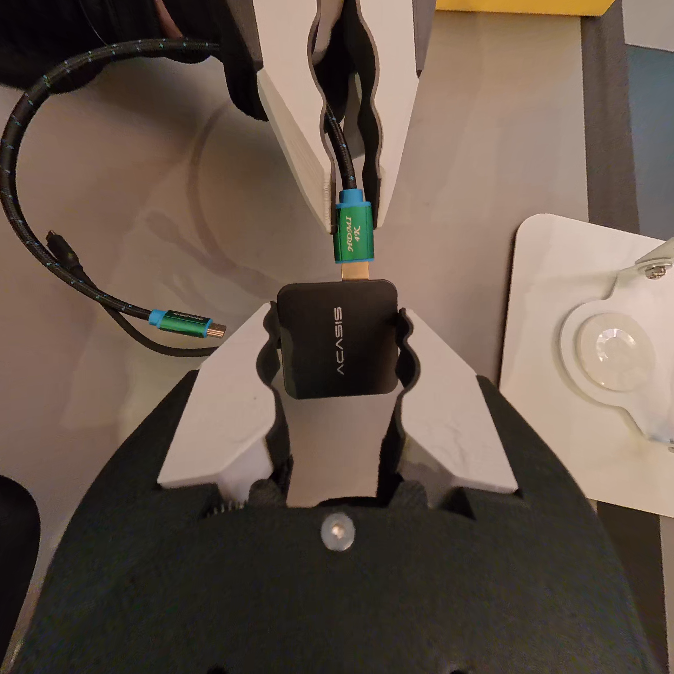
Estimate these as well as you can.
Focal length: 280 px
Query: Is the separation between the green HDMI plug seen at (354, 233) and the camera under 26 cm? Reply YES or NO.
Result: YES.
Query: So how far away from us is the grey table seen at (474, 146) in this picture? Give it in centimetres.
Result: Roughly 26.7 cm.
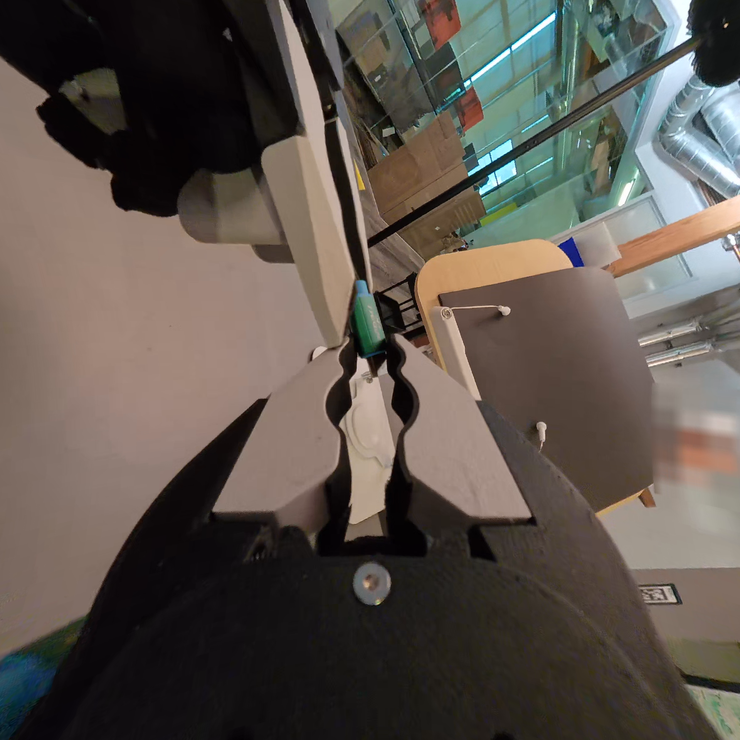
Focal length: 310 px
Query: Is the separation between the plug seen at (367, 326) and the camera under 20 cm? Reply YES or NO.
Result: YES.
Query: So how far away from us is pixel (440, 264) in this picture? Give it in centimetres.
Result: Roughly 36.5 cm.
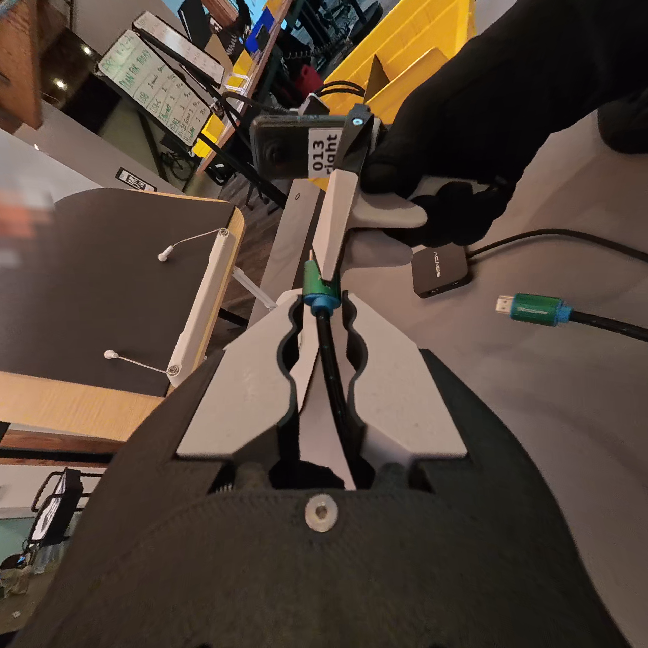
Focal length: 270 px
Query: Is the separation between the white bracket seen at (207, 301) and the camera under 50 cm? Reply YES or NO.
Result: YES.
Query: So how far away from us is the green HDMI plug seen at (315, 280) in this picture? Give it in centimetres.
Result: Roughly 13.7 cm.
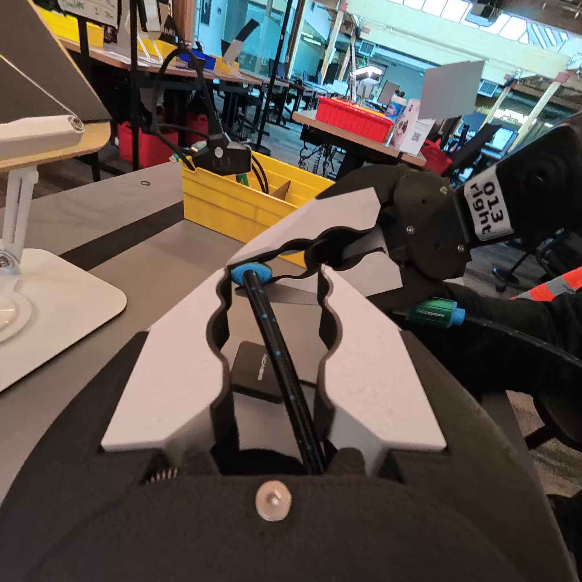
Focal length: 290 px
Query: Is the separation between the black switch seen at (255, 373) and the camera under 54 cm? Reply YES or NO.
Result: YES.
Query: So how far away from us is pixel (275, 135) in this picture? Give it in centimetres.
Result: Roughly 499.4 cm.
